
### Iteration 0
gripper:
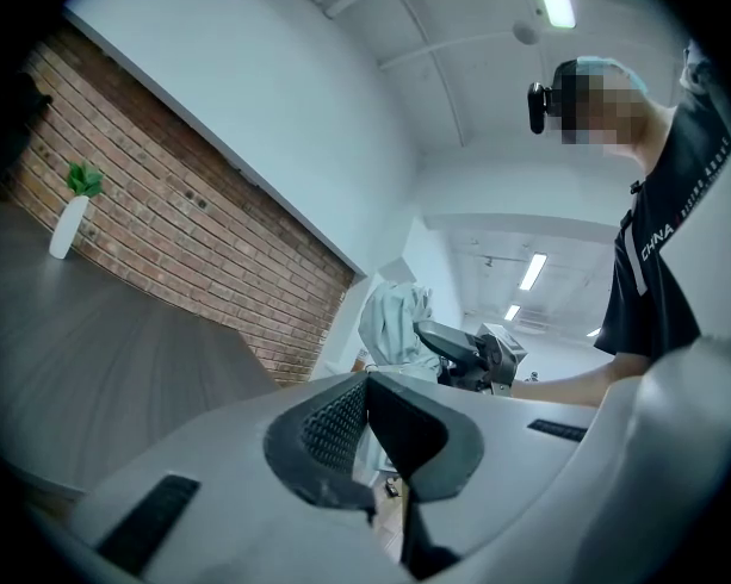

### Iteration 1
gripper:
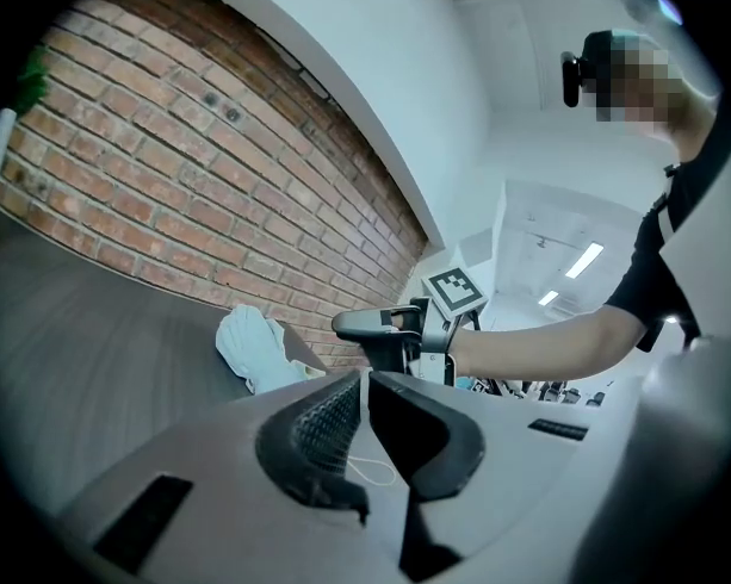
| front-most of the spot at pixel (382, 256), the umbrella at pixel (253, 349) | The umbrella at pixel (253, 349) |
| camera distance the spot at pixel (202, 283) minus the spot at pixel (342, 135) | -0.113 metres |
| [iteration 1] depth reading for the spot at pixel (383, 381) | 0.094 metres |
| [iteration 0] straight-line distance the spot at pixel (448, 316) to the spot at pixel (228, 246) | 4.510 metres |
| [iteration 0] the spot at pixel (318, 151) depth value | 0.850 metres |
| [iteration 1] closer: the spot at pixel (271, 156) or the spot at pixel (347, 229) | The spot at pixel (271, 156) |
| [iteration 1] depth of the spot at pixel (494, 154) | 1.068 metres |
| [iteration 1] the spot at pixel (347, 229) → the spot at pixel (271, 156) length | 0.351 metres |
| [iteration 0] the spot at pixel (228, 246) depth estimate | 0.729 metres |
